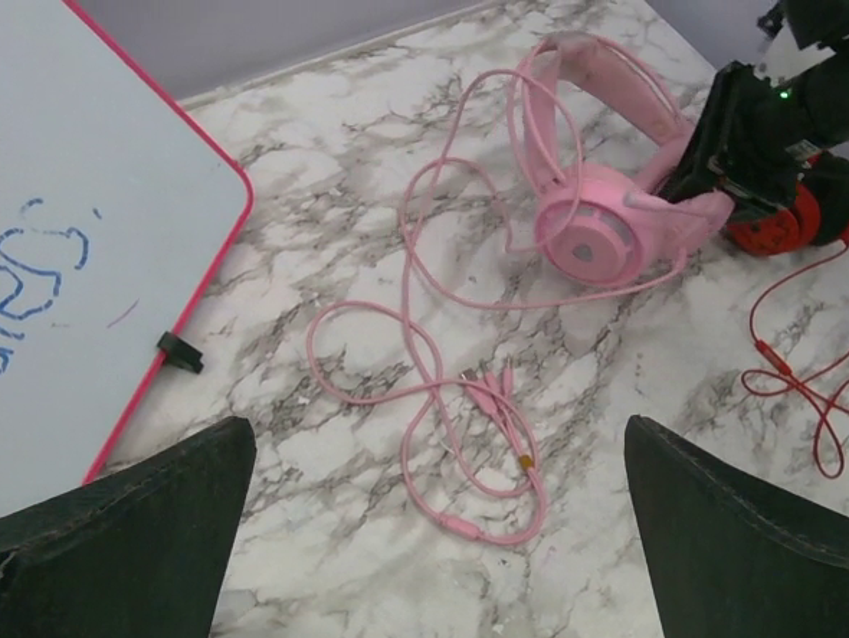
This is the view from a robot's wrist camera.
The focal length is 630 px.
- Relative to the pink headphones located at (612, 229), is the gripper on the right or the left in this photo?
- left
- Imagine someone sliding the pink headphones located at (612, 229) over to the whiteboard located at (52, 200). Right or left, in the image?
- left
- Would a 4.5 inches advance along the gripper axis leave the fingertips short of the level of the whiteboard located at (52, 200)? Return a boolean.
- true
